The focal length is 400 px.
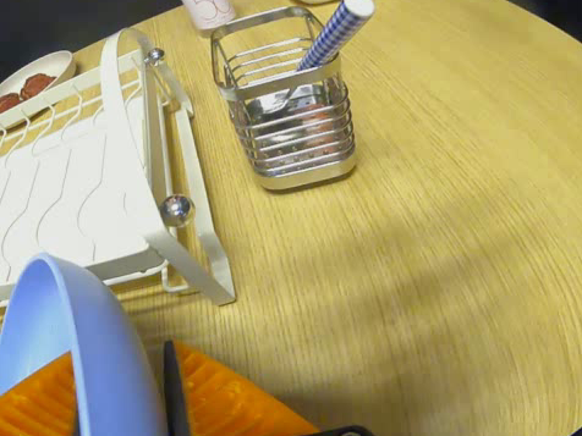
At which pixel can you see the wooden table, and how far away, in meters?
(435,242), 0.224 meters

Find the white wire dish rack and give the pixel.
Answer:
(32, 205)

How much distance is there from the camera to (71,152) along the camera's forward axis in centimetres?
35.4

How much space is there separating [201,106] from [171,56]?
5.75 inches

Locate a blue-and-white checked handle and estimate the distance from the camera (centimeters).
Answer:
(338, 32), 15.2 centimeters

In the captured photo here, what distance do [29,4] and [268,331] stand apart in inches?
30.01

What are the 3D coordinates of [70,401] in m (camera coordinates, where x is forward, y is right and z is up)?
(0.092, -0.057, -0.064)

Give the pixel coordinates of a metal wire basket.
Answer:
(289, 101)

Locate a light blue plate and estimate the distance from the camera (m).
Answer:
[93, 388], 0.085 m

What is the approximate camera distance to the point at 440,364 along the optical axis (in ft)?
0.596

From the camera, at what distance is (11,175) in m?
0.352

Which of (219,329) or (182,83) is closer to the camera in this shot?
(219,329)

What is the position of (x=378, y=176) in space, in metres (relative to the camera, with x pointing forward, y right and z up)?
(0.263, 0.060, 0.029)

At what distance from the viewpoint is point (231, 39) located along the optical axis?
43.4 centimetres

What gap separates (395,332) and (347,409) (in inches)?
1.94

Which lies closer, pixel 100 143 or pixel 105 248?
pixel 105 248

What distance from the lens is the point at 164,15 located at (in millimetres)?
550

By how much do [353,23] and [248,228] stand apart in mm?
160

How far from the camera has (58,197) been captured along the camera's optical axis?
314mm

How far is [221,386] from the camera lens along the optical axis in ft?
0.382

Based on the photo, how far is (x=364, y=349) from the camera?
0.641 feet

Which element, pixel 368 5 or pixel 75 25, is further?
pixel 75 25
